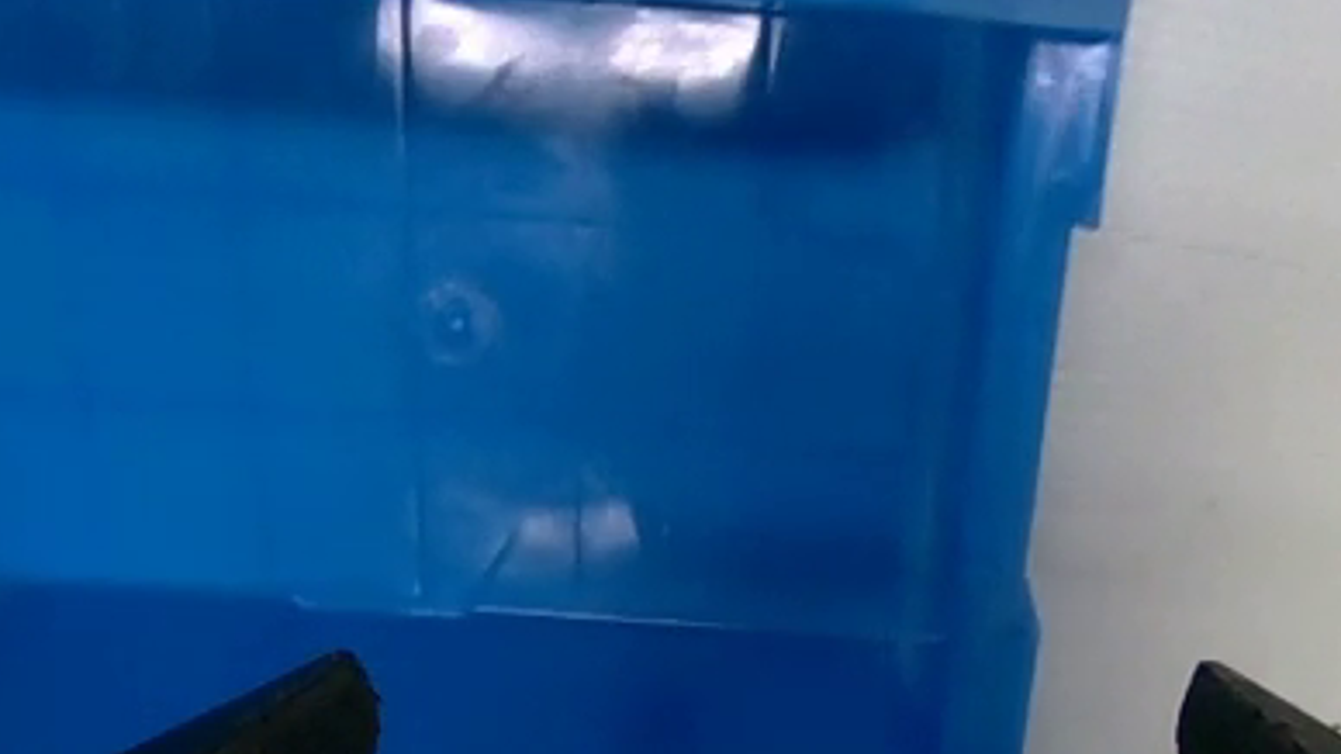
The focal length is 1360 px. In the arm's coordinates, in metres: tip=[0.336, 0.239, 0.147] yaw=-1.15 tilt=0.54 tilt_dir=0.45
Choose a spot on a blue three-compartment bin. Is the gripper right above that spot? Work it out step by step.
Blue three-compartment bin: at (433, 185)
Going straight down, the gripper lands at: (812, 403)
Offset right in the image ≈ -0.073 m
Offset up in the image ≈ 0.043 m
Image right, in the arm's axes = (cos(yaw), sin(yaw)) = (cos(-1.15), sin(-1.15)) = (0.408, -0.913)
Image up, in the arm's axes = (-sin(yaw), cos(yaw)) = (0.913, 0.408)
Move = offset right · image right + offset up · image up = -0.073 · (0.408, -0.913) + 0.043 · (0.913, 0.408) = (0.009, 0.084) m
Goal = tip + move = (0.336, 0.239) + (0.009, 0.084) = (0.345, 0.323) m
Length of the move = √(0.009² + 0.084²) = 0.084 m
Lined up (within 0.02 m)? 0.084 ≥ 0.02, so no
